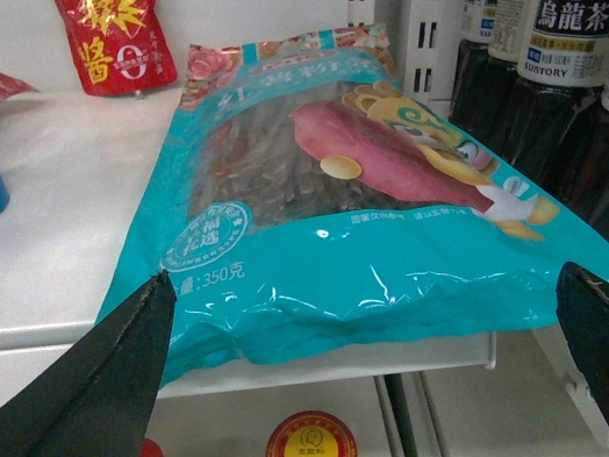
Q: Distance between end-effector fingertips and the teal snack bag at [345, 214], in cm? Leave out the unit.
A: 10
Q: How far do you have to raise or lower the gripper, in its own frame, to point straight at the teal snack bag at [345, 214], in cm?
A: down 4
